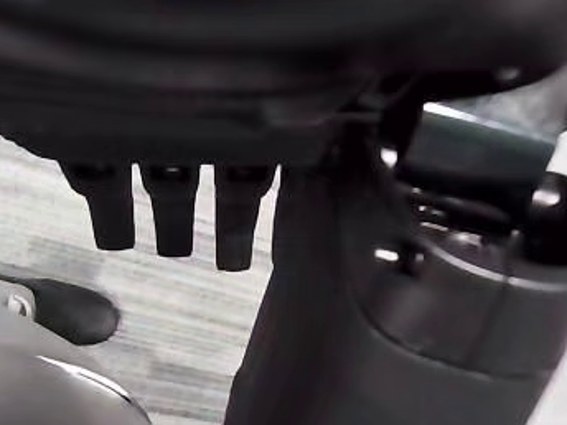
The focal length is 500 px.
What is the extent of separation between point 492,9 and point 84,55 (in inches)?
1.58

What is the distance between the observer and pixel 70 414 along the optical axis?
10.5 centimetres

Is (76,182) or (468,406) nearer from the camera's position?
(468,406)

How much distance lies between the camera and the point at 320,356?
5.8 cm

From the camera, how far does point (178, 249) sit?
0.547 feet

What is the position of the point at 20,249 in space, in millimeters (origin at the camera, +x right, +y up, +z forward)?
(-315, -43, 560)

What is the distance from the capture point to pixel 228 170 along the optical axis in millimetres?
100

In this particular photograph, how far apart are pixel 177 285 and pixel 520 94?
0.611 meters

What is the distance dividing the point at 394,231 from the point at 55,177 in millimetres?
616

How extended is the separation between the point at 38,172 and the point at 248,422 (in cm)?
59.6

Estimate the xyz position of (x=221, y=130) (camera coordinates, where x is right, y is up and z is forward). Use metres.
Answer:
(-0.008, 0.010, 0.065)

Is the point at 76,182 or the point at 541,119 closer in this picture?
the point at 541,119

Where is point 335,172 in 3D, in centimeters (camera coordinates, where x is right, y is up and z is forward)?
(0.6, 0.5, 6.6)

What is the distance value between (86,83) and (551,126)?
50mm

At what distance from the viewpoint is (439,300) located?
0.052 m

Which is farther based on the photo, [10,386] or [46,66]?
[10,386]

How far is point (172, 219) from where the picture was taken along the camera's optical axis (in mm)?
147

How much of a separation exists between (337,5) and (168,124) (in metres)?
0.025

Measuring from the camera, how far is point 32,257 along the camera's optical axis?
56.4 cm

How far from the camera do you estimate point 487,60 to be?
5.6 cm

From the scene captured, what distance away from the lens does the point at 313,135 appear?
0.212ft
